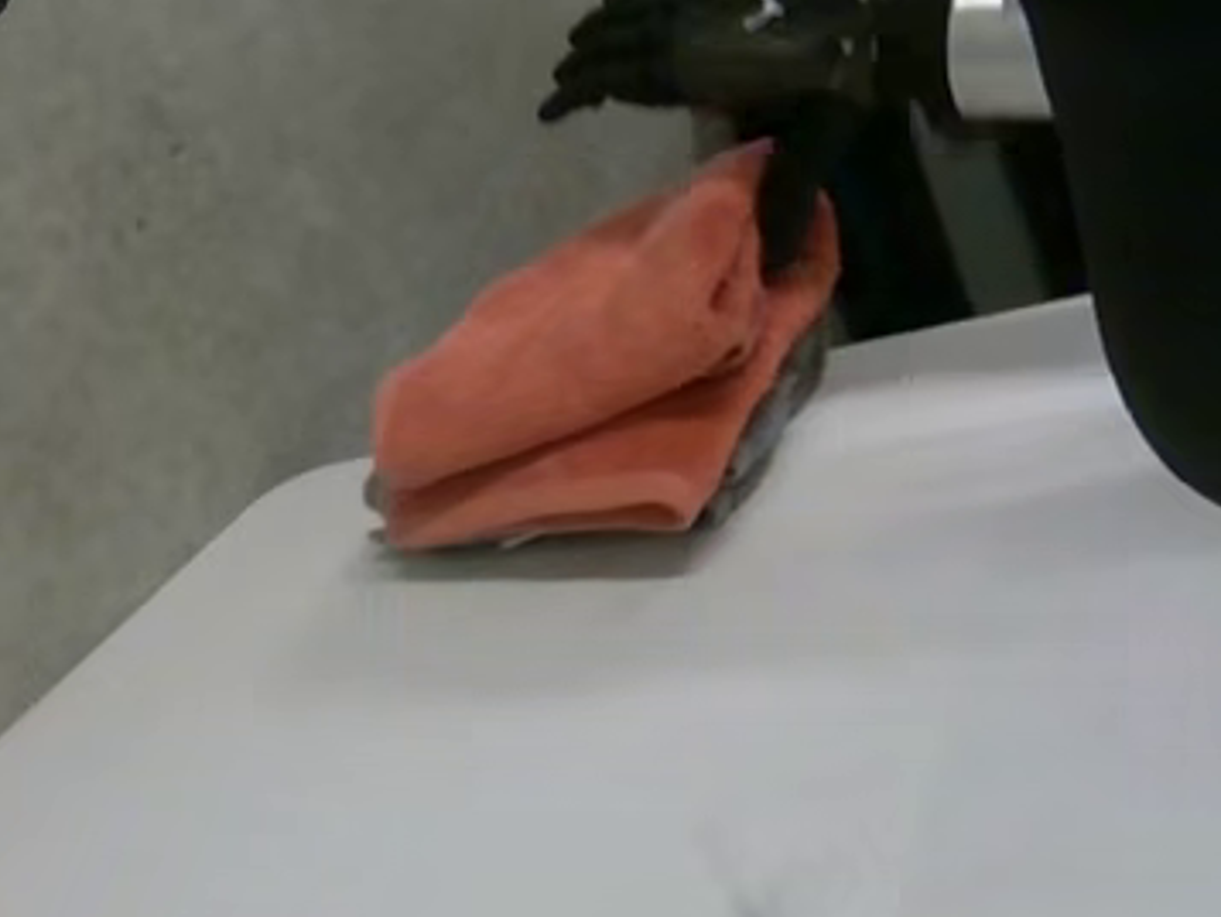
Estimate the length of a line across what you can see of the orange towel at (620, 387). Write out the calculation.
Actual size ≈ 25.4 cm
Edges: (387, 521), (836, 265)
Apparent size = √((836 − 387)² + (521 − 265)²) = 517 px
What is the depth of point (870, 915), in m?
0.362
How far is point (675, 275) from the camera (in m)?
0.569
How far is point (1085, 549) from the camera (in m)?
0.474
